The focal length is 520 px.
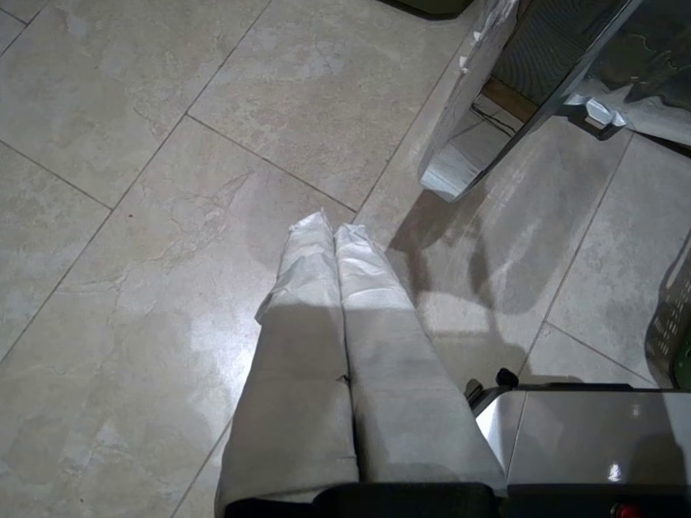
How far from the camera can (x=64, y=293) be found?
0.73 meters

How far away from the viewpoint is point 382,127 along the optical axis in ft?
2.89

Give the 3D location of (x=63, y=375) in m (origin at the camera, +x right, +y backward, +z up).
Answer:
(-0.409, -0.703, -0.170)

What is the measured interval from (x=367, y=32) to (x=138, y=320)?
0.63 meters

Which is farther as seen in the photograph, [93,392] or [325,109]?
[325,109]

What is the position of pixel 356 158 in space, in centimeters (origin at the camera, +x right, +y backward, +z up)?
(1.4, -86.0, 16.7)

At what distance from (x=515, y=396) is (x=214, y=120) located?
613mm

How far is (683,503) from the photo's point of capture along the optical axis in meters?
0.56

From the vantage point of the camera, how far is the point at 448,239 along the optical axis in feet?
2.78

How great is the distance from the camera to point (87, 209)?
77.3cm

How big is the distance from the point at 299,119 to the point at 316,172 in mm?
100

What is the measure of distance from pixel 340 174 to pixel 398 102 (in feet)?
0.55

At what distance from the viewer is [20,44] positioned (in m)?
0.83

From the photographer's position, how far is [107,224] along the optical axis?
2.530 feet

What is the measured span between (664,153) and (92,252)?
96.3 cm

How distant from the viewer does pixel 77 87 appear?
0.82 metres

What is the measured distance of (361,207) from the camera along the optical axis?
83.9cm

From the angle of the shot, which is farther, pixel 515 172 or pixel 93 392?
pixel 515 172

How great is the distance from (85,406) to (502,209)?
0.71 meters

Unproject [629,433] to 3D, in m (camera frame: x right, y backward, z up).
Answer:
(0.295, -0.573, -0.183)
